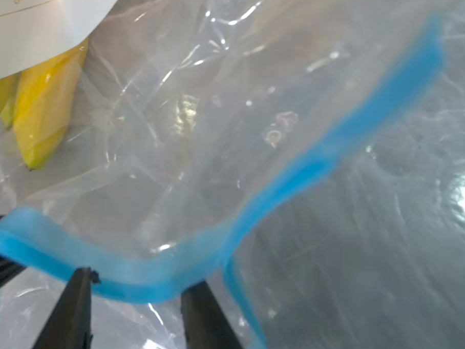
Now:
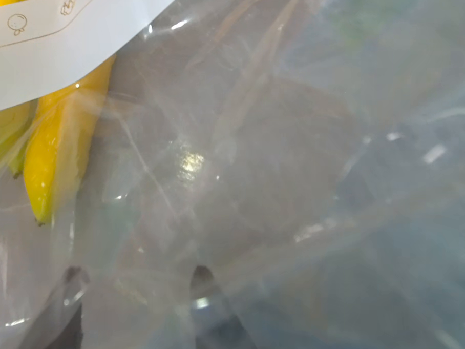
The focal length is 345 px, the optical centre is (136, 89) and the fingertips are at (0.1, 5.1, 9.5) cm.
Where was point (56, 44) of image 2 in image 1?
[52, 12]
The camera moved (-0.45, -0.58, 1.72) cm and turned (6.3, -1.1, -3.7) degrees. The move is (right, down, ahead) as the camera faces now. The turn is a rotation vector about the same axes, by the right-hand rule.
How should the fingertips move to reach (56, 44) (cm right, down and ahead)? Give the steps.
Same point in image 1: (52, 12)
Lens distortion: small, but non-square pixels can throw off triangulation
Estimated depth ≈ 17.2 cm
Right of the camera = (x - centre x) · depth / focal length = (56 - 136) · 17.2 / 345 = -4.0 cm
Down from the camera = (y - centre y) · depth / focal length = (44 - 89) · 17.2 / 345 = -2.2 cm
Offset = (right, down, depth) - fingertips = (-4.0, -2.2, 17.2) - (0.1, 5.1, 9.5) = (-4.1, -7.3, 7.7) cm
Would the fingertips close on that exact spot? no
